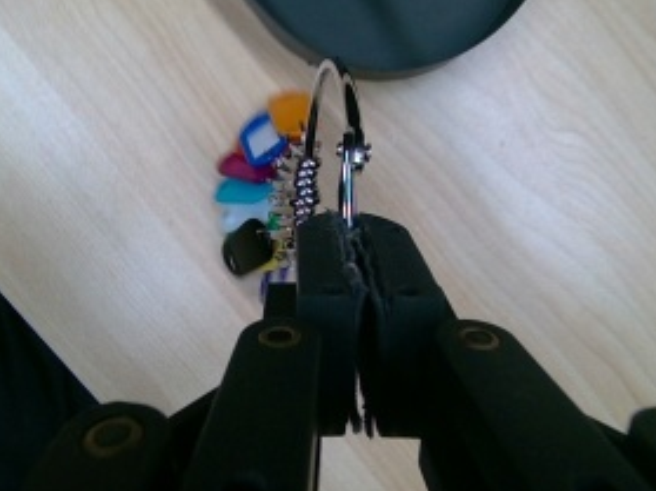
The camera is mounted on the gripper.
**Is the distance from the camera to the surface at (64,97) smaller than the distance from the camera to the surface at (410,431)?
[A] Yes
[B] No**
B

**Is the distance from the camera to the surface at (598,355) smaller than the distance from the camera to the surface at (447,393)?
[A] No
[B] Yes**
A

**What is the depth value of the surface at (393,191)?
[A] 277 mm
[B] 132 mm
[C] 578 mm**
A

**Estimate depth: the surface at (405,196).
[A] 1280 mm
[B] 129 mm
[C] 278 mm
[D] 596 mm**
C

